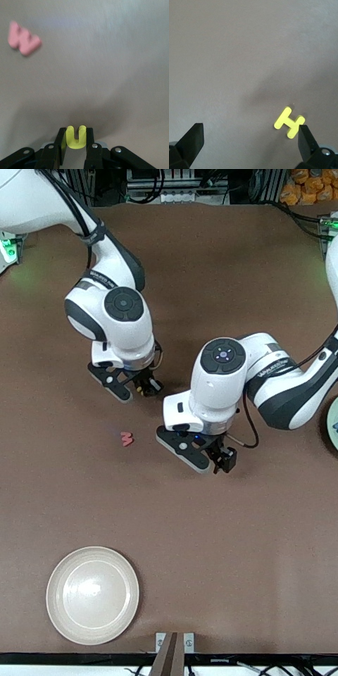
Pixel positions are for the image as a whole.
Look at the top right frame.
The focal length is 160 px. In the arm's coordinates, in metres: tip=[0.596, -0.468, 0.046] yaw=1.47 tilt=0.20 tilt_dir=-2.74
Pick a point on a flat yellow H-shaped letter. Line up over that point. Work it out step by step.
Flat yellow H-shaped letter: pixel (289, 122)
Where the gripper would land: (257, 121)
Gap right in the image: about 0.041 m
Gap up in the image: about 0.000 m
Image right, in the arm's axes = (cos(yaw), sin(yaw)) = (cos(1.47), sin(1.47)) = (0.101, 0.995)
Image up, in the arm's axes = (-sin(yaw), cos(yaw)) = (-0.995, 0.101)
Move = gap right * image right + gap up * image up = 0.041 * (0.101, 0.995) + 0.000 * (-0.995, 0.101) = (0.004, 0.041) m
New position = tip + move = (0.596, -0.468) + (0.004, 0.041) = (0.600, -0.427) m
Length of the move = sqrt(0.004^2 + 0.041^2) = 0.041 m
Lined up to begin with (within 0.02 m)? 0.041 >= 0.02, so no
